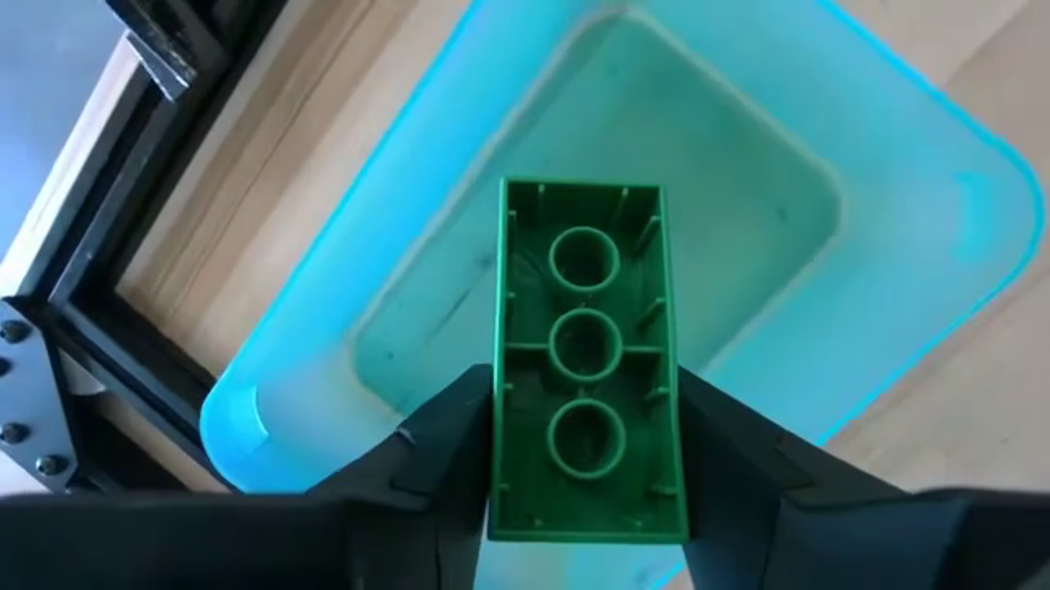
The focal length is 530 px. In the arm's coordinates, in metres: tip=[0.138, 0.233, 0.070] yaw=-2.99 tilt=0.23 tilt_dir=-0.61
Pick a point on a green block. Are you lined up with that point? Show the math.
Green block: pixel (588, 485)
Spot straight below the gripper: (577, 392)
Gap right in the image ≈ 0.004 m
Gap up in the image ≈ -0.010 m
Image right, in the arm's axes = (cos(yaw), sin(yaw)) = (cos(-2.99), sin(-2.99)) = (-0.989, -0.151)
Image up, in the arm's axes = (-sin(yaw), cos(yaw)) = (0.151, -0.989)
Move = gap right * image right + gap up * image up = 0.004 * (-0.989, -0.151) + (-0.010) * (0.151, -0.989) = (-0.005, 0.009) m
Target = tip + move = (0.138, 0.233) + (-0.005, 0.009) = (0.133, 0.242) m
Distance to move = sqrt((-0.005)^2 + 0.009^2) = 0.010 m
Lined up (within 0.02 m)? 0.010 < 0.02, so yes
